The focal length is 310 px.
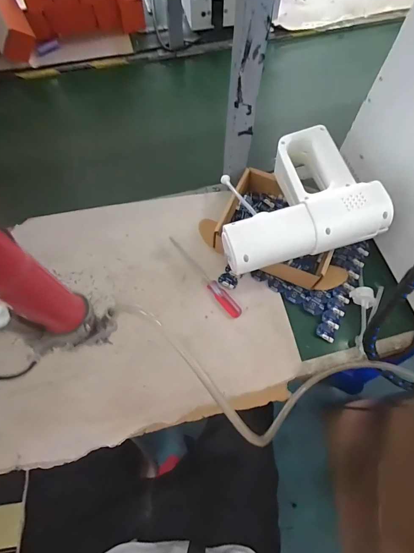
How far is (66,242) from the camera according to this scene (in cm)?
48.2

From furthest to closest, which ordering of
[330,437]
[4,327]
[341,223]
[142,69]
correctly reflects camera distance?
[330,437]
[142,69]
[341,223]
[4,327]

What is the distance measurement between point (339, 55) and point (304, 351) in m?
0.788

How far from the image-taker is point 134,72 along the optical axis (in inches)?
29.48

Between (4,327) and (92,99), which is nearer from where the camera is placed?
(4,327)

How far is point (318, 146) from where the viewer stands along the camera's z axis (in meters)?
0.447

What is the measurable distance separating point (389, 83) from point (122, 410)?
1.802 ft

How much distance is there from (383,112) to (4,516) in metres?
1.295

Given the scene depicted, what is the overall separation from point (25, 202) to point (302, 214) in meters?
0.467

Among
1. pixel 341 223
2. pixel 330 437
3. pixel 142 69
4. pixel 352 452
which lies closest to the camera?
pixel 341 223

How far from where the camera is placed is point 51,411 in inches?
16.36

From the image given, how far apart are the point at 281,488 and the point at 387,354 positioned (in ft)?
2.642

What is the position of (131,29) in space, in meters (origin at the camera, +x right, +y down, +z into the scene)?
(-0.183, -0.597, 0.750)

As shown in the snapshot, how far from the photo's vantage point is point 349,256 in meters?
0.485

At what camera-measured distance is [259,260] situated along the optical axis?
1.250ft

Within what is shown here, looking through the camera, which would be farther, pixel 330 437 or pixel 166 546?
pixel 330 437

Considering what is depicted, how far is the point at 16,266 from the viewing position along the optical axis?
0.490ft

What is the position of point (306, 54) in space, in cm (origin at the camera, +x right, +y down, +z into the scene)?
(25.2, -56.1, 78.5)

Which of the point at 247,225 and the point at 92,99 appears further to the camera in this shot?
the point at 92,99

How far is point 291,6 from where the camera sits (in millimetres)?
825

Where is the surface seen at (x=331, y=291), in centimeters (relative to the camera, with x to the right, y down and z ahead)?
(18.7, 2.3, 46.5)

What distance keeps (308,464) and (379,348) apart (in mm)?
775

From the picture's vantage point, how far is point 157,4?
862 mm
